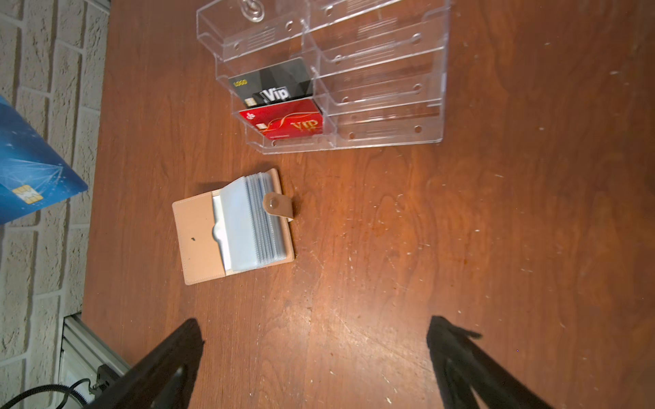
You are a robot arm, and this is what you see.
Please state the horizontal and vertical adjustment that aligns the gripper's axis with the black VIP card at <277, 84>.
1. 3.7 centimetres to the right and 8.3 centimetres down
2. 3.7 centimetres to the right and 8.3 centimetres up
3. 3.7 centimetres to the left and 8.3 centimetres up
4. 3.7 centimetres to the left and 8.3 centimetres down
3
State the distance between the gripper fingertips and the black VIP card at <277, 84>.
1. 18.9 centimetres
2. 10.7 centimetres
1
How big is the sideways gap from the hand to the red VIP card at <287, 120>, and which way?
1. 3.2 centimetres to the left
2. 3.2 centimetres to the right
1
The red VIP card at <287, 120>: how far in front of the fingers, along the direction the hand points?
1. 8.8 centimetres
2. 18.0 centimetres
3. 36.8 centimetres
2
